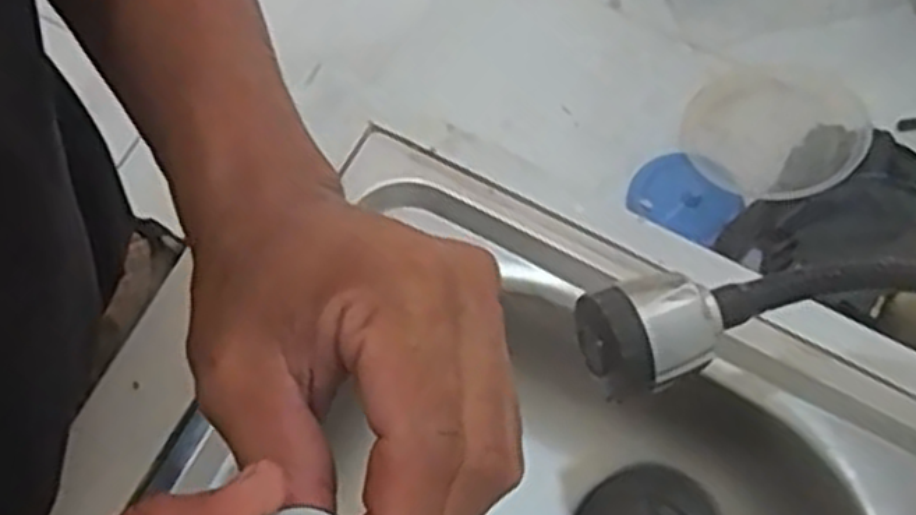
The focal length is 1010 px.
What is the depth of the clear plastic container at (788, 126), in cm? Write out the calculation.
Edges: (678, 134), (872, 133)
Actual size ≈ 13.6 cm
Size in the image = √((872 − 678)² + (134 − 133)²) = 194 px
Depth = focal length × actual size ÷ size in the image = 1010 × 13.6 ÷ 194 = 70.8 cm
